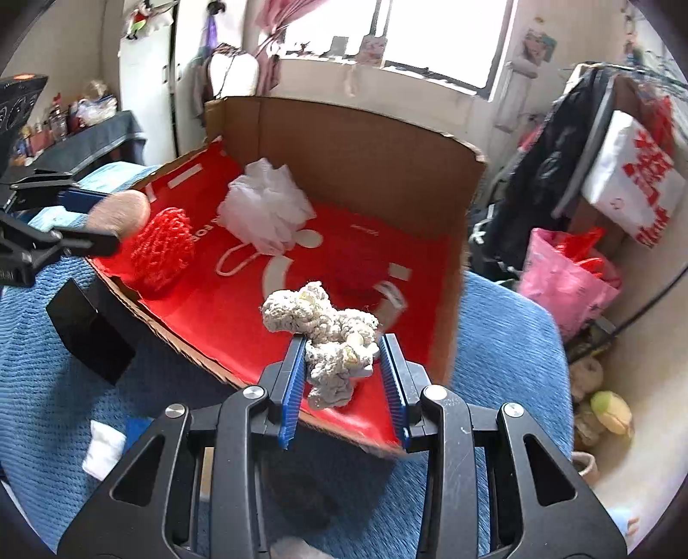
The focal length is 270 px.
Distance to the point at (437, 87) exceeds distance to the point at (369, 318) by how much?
~1117 mm

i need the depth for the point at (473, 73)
~1161 mm

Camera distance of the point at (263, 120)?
~299 mm

